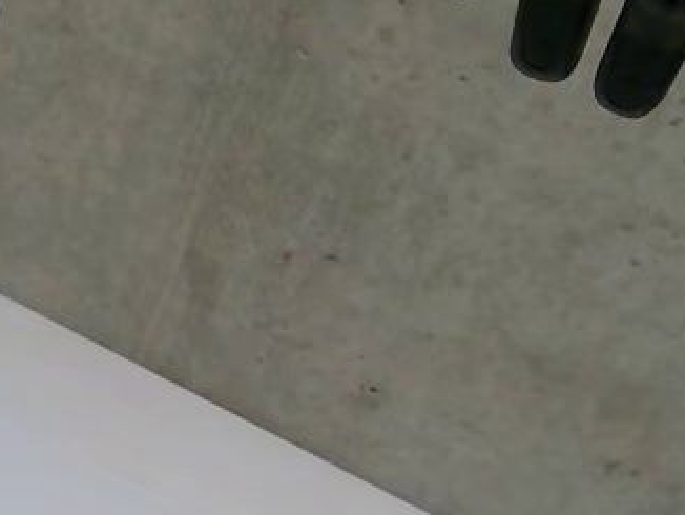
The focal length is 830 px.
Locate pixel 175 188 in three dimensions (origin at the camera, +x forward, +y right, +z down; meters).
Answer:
(0.738, -0.149, -0.062)

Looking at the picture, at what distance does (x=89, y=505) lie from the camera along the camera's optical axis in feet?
1.768

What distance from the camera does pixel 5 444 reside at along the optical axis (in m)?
0.569

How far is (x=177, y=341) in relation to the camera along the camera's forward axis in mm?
755

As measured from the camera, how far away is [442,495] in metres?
0.704

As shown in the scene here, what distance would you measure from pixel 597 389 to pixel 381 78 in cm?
30.3

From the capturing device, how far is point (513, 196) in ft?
2.175

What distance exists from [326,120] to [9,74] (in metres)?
0.314

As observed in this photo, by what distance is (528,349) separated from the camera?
2.206ft

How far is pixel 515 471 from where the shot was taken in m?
0.686

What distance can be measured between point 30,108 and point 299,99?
265 mm

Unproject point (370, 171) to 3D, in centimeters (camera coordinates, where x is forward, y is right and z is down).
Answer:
(69.0, 2.3, -7.1)

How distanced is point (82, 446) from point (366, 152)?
0.323m

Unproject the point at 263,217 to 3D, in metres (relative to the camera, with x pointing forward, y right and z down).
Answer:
(0.719, -0.069, -0.034)

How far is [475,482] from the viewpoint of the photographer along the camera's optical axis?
2.281 feet

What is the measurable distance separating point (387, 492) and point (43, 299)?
1.227ft

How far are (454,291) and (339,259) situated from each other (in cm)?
10.0

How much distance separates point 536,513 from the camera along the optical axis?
2.247 feet
